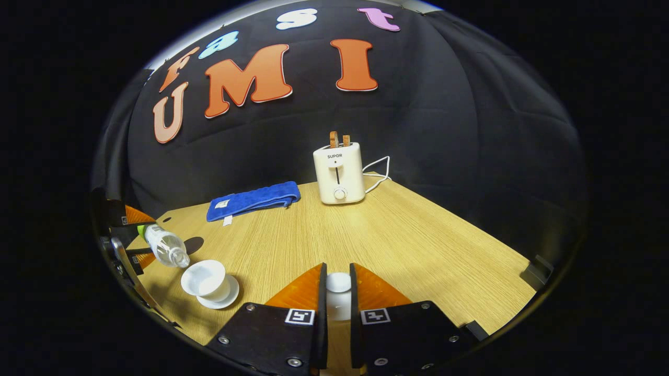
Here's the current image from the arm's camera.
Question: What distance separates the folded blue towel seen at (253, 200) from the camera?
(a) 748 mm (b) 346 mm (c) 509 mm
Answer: (c) 509 mm

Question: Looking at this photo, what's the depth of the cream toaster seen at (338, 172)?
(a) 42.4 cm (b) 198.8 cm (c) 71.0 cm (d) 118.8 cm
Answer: (a) 42.4 cm

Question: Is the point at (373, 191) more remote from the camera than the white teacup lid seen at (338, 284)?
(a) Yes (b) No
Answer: (a) Yes

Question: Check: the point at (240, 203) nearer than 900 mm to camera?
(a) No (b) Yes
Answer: (b) Yes

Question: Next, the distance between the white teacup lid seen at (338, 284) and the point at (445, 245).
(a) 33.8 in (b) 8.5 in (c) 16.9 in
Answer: (b) 8.5 in

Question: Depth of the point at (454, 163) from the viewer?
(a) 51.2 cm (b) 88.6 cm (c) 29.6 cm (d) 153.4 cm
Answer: (a) 51.2 cm

